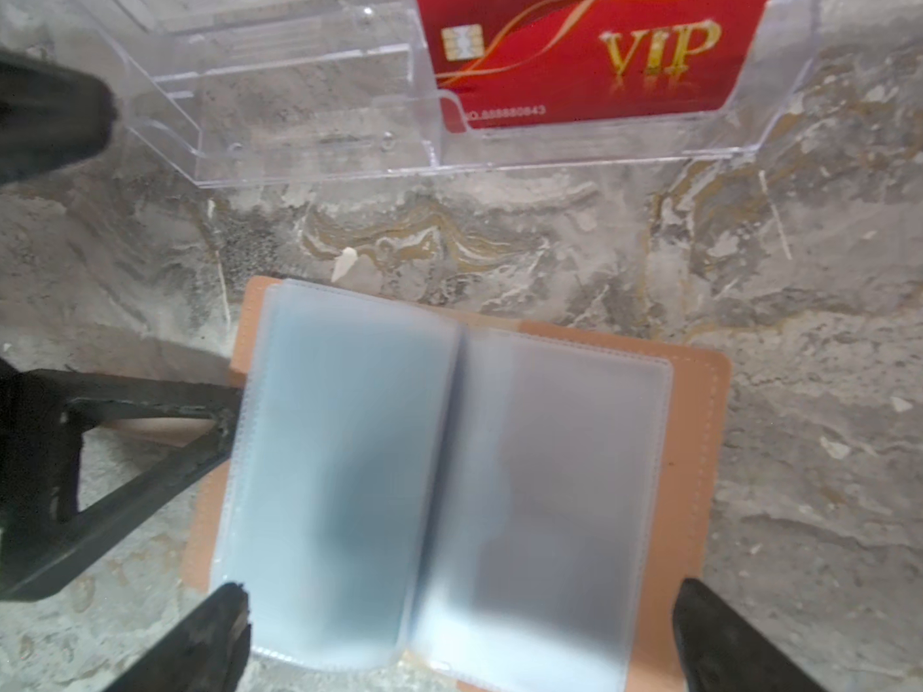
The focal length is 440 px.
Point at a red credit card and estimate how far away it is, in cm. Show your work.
Position in the image: (556, 44)
Endpoints: (429, 49), (749, 49)
Apparent size = 749 - 429 = 320 px
True size ~ 8.6 cm
Distance = focal length * true size / apparent size = 440 * 8.6 / 320 = 11.8 cm
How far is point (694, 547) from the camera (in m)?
0.112
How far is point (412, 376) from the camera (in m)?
0.133
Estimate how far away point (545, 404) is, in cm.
12.6
